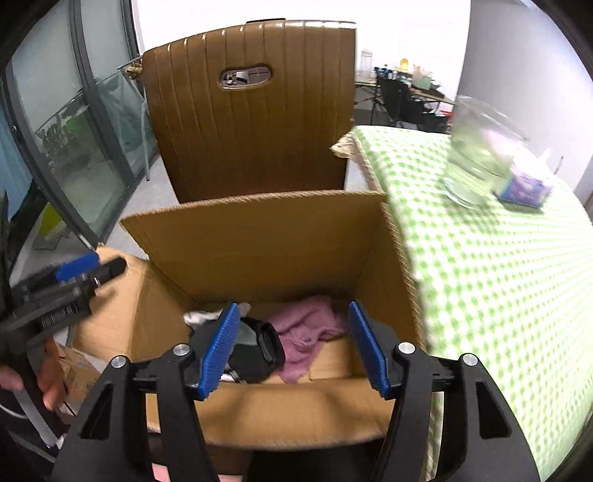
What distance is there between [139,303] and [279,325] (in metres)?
0.23

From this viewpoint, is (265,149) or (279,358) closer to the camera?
(279,358)

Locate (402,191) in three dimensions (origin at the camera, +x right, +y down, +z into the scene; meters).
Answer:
(0.106, -0.053, 0.203)

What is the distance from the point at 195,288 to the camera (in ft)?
1.15

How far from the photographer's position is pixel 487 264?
15.3 cm

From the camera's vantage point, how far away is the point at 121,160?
1269 millimetres

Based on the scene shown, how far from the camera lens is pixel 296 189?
1.534 feet

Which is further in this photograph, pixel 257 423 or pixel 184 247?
pixel 184 247

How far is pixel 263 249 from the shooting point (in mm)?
269

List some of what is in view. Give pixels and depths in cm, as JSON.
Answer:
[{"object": "cardboard box", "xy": [259, 237], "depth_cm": 25.1}]

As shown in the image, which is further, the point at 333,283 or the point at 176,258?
the point at 333,283

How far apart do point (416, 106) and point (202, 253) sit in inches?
57.51

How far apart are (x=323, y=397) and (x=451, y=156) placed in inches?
10.49

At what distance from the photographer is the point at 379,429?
10.4cm

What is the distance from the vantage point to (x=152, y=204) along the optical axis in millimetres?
1333

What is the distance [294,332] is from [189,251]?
21.3 cm

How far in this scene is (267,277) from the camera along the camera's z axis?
12.87 inches

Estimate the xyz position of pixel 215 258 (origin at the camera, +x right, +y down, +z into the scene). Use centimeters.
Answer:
(-10.3, 1.7, 28.2)
